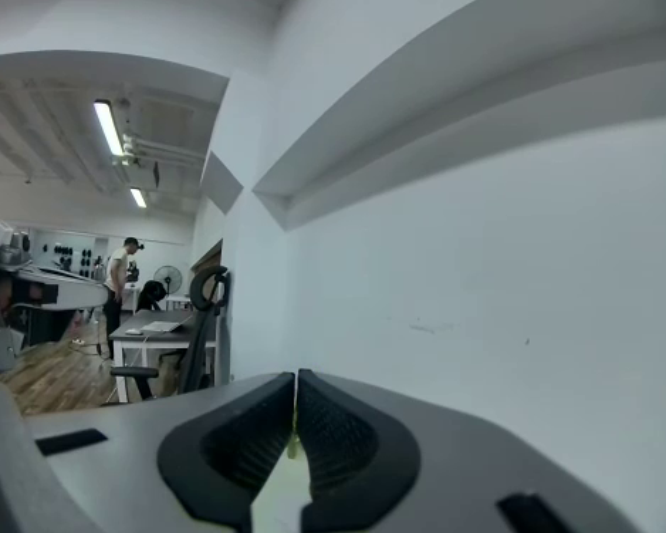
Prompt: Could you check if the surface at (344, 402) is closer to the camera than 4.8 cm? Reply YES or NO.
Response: NO.

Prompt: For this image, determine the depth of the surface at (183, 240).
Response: 4.38 m.

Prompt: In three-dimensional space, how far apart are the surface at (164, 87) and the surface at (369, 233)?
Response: 1.35 m.

